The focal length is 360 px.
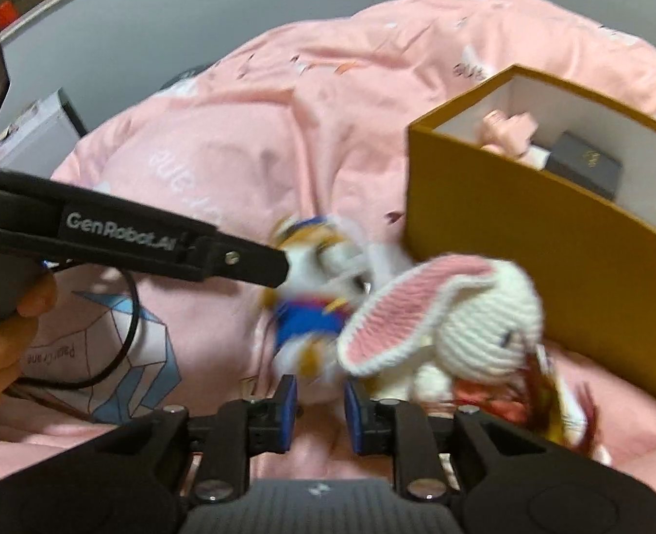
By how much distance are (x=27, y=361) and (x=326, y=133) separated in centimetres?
28.2

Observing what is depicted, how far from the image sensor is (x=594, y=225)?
0.15m

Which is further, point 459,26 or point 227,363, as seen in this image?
point 459,26

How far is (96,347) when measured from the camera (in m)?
0.18

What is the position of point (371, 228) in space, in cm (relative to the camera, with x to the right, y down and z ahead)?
(3.4, -3.0, 28.2)

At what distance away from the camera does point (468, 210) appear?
217 mm

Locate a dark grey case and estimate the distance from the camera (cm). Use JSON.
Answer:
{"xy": [585, 162], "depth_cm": 26.9}

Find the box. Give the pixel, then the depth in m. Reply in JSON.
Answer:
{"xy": [546, 224], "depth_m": 0.178}

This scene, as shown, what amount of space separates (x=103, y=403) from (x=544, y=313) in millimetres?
284

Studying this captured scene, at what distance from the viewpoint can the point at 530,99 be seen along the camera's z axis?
1.020 feet

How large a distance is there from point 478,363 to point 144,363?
0.574ft

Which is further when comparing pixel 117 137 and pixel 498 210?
pixel 117 137

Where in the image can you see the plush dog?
(316,301)

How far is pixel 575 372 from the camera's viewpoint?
190 mm

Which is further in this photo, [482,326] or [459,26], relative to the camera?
[459,26]

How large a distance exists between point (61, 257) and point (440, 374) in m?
0.15

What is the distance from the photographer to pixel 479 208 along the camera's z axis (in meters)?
0.21

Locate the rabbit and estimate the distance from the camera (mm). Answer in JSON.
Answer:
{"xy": [467, 320], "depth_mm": 146}

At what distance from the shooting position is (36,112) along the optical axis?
26.77 inches

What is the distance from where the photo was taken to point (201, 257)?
0.11 m

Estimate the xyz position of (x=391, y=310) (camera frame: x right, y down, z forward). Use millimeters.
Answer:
(28, 19, 160)
